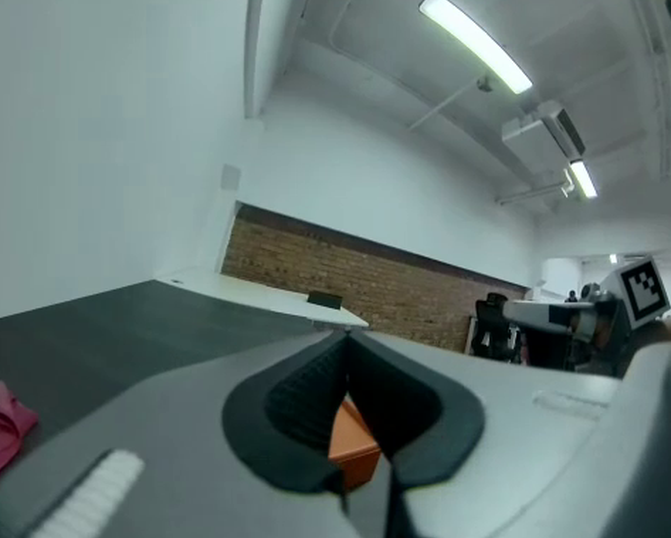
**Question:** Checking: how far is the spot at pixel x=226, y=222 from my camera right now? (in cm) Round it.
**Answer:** around 161 centimeters

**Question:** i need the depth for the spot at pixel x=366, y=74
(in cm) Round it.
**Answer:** around 163 centimeters

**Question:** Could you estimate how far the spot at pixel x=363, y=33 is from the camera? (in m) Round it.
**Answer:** around 1.25 meters

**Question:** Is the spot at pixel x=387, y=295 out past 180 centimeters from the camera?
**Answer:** yes

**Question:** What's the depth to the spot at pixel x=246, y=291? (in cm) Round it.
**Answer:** around 132 centimeters

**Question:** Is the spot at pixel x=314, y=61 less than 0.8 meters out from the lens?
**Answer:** no

